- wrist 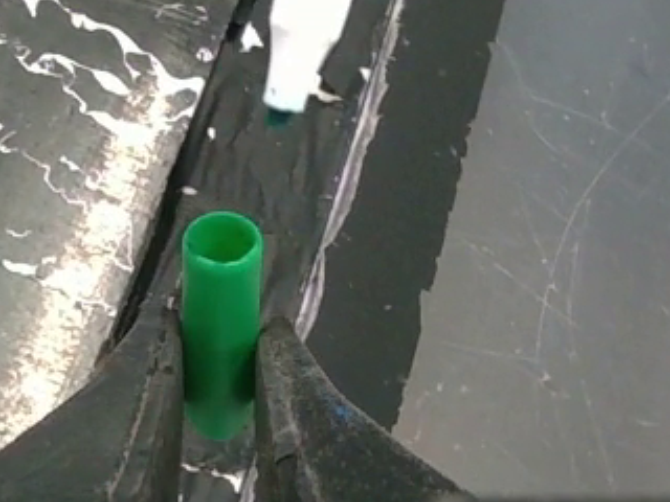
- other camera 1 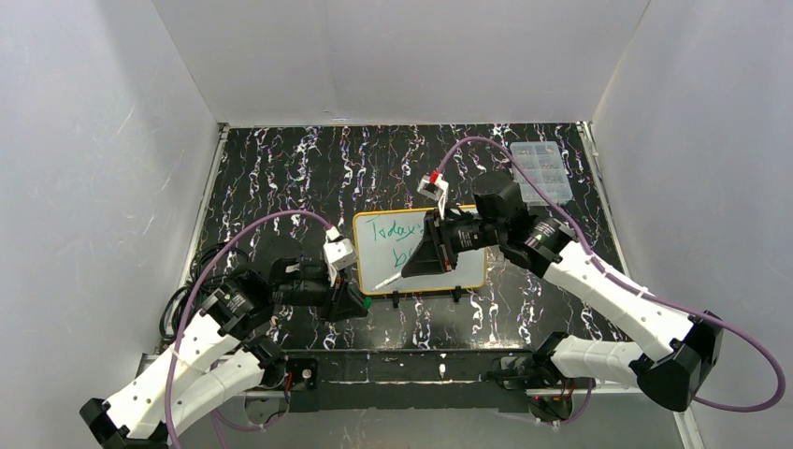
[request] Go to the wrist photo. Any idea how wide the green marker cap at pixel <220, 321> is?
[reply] 1.1 cm
